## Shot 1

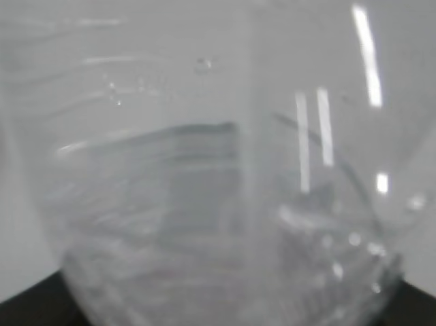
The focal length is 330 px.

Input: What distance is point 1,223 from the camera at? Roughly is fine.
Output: 34 centimetres.
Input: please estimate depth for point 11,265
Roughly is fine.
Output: 33 centimetres.
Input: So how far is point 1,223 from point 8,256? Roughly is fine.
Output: 4 centimetres.
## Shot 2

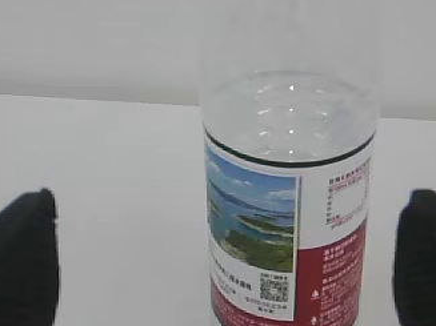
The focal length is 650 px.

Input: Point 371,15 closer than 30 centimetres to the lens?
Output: Nope.
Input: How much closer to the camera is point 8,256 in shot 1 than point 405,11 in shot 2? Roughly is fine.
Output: 11 centimetres.
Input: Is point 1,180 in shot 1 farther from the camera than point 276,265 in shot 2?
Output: Yep.
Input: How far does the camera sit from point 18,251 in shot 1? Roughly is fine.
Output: 34 centimetres.
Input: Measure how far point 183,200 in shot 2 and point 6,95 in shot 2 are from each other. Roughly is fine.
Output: 20 centimetres.
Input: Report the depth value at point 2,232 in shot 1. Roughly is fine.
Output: 34 centimetres.
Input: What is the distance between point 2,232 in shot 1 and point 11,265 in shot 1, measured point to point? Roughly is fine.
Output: 3 centimetres.
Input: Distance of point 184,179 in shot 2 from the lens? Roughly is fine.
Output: 42 centimetres.
